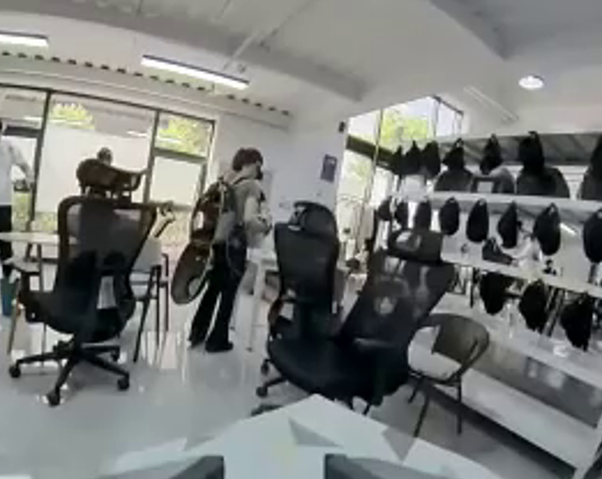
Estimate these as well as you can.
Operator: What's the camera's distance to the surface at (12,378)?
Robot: about 1.39 meters
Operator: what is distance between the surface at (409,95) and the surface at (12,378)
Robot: about 4.25 meters
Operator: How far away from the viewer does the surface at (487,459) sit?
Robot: about 1.58 meters
